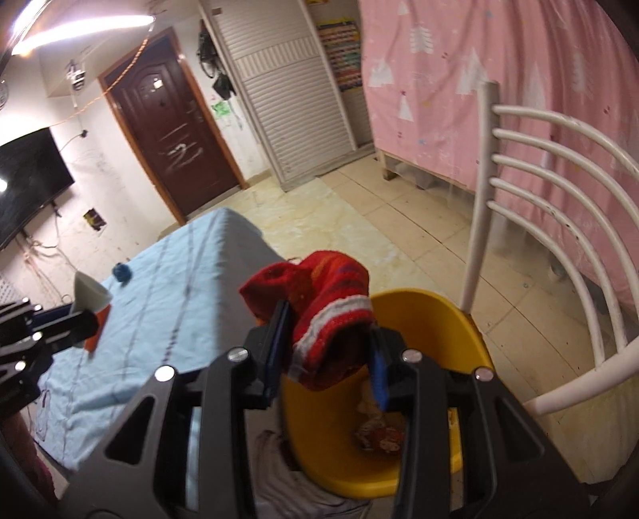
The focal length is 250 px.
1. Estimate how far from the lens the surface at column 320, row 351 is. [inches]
It's 3.4 in away.
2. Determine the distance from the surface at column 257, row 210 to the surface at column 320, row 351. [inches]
They're about 80.4 in apart.
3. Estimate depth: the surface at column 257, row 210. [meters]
The camera is 2.014 m from the surface at column 257, row 210.
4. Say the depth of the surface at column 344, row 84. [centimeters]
I'd estimate 173.7 cm.
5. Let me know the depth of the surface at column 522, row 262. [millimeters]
Roughly 823 mm from the viewpoint.
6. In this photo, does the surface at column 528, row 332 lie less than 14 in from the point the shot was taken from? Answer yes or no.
no
